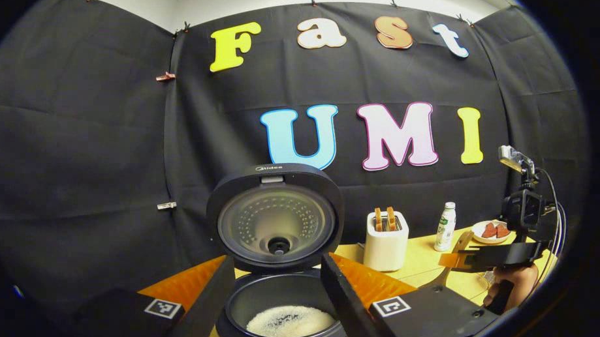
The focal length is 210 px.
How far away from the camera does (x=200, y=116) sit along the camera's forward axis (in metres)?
0.874

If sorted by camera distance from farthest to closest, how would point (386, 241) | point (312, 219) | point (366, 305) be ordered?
point (386, 241), point (312, 219), point (366, 305)

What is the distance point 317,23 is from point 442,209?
3.885 ft

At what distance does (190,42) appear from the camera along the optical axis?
87.9 centimetres

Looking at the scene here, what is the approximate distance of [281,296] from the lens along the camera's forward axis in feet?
1.211

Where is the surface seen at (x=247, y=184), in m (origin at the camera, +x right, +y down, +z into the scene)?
(-0.077, 0.028, 0.299)

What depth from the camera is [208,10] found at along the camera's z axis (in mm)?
871

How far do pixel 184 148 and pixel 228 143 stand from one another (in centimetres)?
25.0

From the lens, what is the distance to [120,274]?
48.3 centimetres

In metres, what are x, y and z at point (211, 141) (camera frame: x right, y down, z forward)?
(-0.396, -0.140, 0.874)

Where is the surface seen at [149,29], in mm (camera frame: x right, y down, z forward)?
(-785, -862, 648)

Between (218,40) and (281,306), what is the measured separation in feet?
4.294

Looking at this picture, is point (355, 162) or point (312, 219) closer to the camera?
point (312, 219)

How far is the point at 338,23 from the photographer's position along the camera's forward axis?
0.804 meters

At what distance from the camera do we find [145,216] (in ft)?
2.301

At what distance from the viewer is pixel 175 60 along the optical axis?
882 mm

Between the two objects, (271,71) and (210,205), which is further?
(271,71)

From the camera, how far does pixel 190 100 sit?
88.0cm

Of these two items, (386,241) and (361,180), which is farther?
(361,180)

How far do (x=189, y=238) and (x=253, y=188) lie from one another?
0.873m

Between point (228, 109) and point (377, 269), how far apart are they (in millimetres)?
937

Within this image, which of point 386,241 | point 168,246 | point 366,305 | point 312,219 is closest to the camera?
point 366,305

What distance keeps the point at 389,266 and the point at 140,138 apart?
3.620 feet
